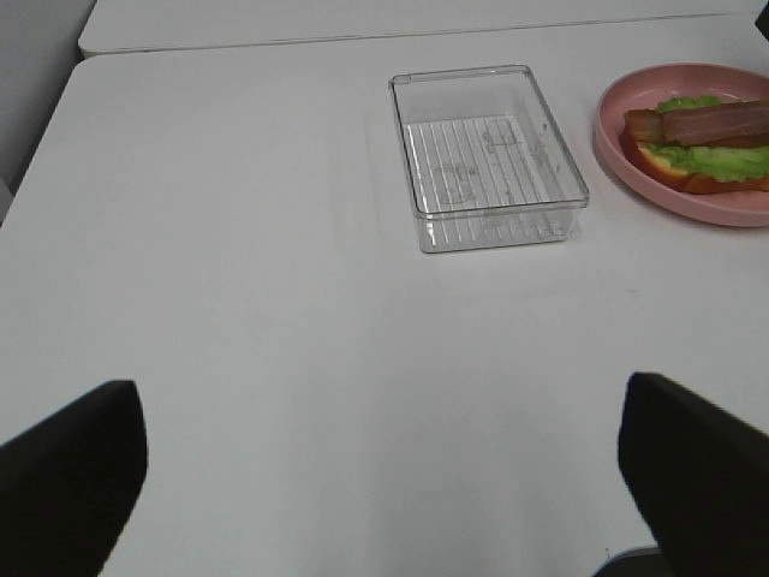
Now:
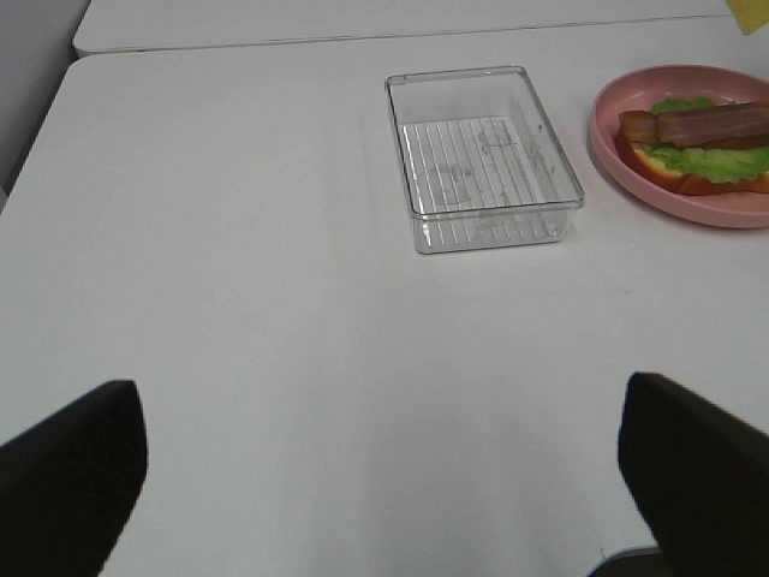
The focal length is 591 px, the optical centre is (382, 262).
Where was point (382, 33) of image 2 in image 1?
[387, 32]
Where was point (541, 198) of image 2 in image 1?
[546, 197]
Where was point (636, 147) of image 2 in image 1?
[641, 146]
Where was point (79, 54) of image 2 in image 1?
[85, 55]
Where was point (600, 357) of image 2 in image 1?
[605, 357]
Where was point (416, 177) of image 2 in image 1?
[420, 176]
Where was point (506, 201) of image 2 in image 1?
[511, 200]
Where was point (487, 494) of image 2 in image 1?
[491, 494]
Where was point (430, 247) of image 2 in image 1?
[435, 246]
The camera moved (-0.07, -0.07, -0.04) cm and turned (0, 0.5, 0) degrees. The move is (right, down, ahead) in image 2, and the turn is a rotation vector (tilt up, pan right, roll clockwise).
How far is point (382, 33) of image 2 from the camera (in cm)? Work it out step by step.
Same point in image 1: (387, 32)
Lens distortion: small
Corrected for the turn = (387, 32) rotated by (0, -0.5, 0) degrees = (382, 32)
Disparity in y = 32 - 33 = -1 px, too small to triangulate
Depth by eye ≈ 70.8 cm
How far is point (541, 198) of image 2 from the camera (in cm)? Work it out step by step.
Same point in image 1: (546, 197)
Lens distortion: small
Corrected for the turn = (546, 197) rotated by (0, -0.5, 0) degrees = (540, 197)
Disparity in x = 540 - 541 = -1 px, too small to triangulate
Depth by eye ≈ 51.8 cm
